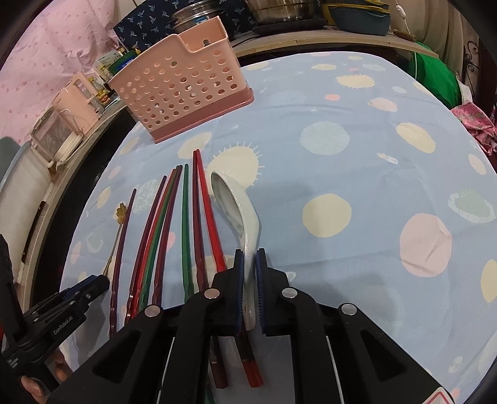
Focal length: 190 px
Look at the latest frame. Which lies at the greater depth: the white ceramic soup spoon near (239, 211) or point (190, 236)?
point (190, 236)
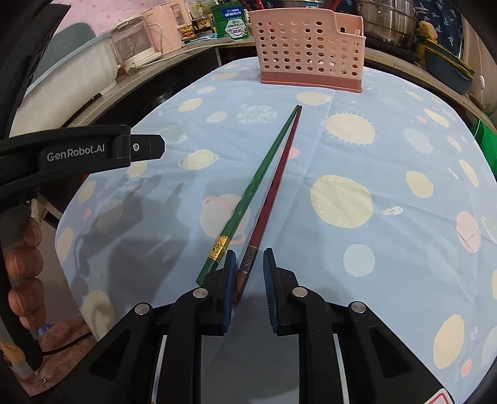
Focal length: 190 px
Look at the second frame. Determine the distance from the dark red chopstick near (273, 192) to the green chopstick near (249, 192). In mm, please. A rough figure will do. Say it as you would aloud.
twenty millimetres
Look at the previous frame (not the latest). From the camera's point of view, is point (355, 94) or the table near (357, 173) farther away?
point (355, 94)
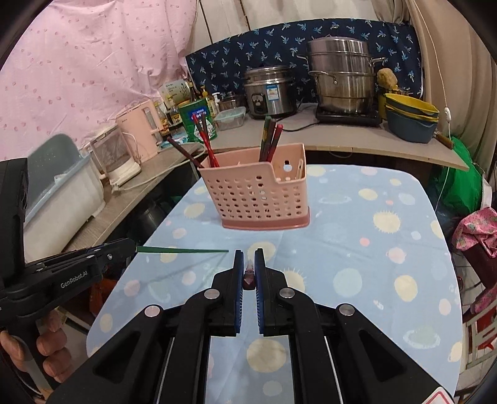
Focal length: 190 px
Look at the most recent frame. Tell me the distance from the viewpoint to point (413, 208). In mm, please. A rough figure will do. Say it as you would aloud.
three hundred ten millimetres
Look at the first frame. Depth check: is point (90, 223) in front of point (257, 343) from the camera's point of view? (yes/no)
no
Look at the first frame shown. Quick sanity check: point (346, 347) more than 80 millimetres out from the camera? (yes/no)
no
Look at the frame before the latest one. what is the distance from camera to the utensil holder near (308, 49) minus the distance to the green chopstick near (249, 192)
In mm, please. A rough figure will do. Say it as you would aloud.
fifty-six millimetres
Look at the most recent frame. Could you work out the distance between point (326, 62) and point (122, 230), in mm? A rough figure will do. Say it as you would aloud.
one thousand ninety-eight millimetres
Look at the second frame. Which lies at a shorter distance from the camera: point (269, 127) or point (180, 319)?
point (180, 319)
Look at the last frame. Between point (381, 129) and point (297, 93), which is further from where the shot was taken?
point (297, 93)
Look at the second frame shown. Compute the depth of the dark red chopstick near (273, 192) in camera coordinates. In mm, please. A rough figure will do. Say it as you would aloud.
one hundred fifty-five millimetres
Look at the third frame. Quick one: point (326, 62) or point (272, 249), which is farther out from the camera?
point (326, 62)
